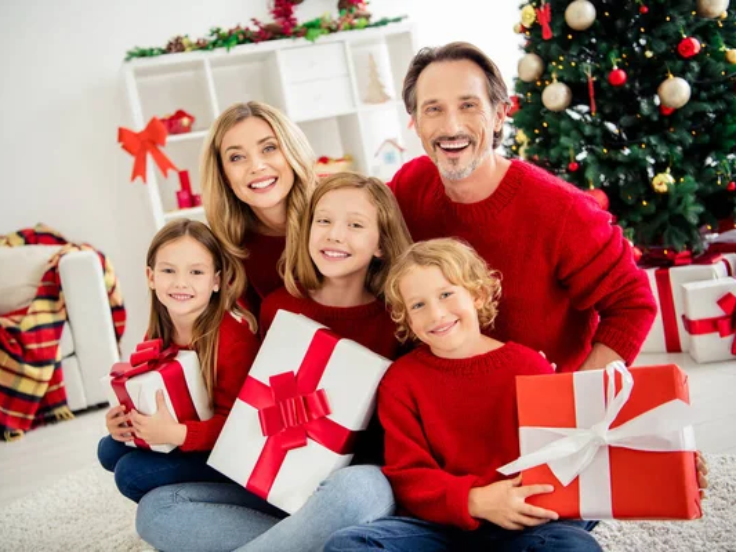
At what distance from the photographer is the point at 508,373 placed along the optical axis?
4.65 feet

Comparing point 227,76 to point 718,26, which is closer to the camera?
point 718,26

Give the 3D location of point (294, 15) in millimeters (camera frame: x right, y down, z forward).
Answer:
(-459, -1631, 4622)

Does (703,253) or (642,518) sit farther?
(703,253)

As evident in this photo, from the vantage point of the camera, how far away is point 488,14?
4974 millimetres

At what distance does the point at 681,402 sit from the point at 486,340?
1.33 feet

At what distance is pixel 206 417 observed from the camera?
172cm

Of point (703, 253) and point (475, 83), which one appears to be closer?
point (475, 83)

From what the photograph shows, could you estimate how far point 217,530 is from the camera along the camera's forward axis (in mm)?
1495

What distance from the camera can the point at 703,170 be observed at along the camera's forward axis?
2868mm

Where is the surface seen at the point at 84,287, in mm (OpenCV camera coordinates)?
(-1316, 55, 3423)

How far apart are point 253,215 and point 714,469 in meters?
1.37

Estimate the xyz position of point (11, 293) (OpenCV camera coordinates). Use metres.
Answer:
(-1.72, 0.08, 3.56)

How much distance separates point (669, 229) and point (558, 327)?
1.35m

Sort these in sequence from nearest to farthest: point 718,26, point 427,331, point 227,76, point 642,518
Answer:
point 642,518 < point 427,331 < point 718,26 < point 227,76

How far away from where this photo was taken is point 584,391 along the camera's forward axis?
1.28 meters

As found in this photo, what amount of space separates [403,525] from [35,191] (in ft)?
12.1

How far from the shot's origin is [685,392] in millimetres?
1231

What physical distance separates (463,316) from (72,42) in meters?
3.72

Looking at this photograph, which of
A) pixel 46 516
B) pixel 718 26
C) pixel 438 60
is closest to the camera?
pixel 438 60

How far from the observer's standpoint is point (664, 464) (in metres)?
1.20

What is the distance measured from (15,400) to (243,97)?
2.25 meters

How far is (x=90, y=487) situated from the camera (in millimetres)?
2439
